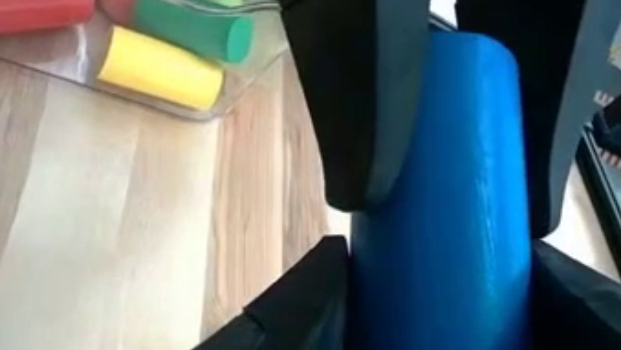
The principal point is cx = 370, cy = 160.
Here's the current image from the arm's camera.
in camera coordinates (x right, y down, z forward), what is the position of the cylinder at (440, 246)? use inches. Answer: (0.4, 0.5, 3.4)
